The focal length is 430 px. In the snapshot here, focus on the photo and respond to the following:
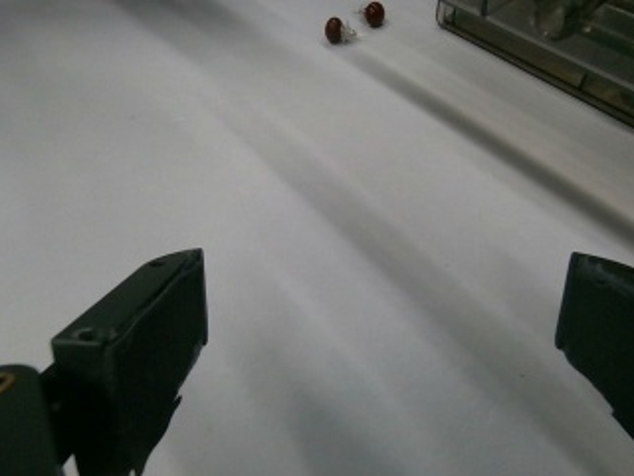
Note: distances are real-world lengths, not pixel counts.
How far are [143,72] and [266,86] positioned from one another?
0.223 ft

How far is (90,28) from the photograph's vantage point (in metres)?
0.254

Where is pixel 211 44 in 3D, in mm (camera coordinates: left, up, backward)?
(56, 103, -231)

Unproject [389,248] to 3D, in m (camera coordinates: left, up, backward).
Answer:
(-0.025, -0.004, -0.147)

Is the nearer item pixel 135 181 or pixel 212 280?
pixel 212 280

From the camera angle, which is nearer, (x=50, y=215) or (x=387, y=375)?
(x=387, y=375)

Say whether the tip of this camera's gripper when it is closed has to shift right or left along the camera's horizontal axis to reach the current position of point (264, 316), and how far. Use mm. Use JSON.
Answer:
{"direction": "left", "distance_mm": 31}

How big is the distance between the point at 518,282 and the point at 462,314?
22 millimetres

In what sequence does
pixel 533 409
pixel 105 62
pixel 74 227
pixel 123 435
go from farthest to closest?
pixel 105 62 → pixel 74 227 → pixel 533 409 → pixel 123 435

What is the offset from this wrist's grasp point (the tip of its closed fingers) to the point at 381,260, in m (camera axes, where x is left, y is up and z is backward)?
(-0.007, -0.001, -0.033)

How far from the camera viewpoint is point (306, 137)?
183 mm

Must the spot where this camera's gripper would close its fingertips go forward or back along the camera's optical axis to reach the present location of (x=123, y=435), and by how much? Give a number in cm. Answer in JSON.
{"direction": "back", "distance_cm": 4.9}

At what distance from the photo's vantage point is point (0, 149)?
0.657 ft

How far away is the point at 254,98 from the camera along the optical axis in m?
0.201

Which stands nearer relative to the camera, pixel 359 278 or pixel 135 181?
pixel 359 278

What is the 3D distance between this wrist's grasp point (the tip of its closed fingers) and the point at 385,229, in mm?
42

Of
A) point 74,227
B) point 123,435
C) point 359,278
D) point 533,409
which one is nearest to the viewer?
point 123,435

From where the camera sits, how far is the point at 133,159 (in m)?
0.187

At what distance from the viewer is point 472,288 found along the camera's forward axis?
0.444ft

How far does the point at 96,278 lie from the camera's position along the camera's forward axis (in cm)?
15.4

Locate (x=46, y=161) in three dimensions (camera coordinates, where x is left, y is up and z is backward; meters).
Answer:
(0.117, 0.033, -0.192)

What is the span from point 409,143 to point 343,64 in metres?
0.063

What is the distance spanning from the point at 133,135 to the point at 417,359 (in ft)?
0.507

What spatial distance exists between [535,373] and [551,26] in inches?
5.49

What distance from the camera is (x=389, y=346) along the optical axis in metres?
0.128

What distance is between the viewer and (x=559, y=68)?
177 millimetres
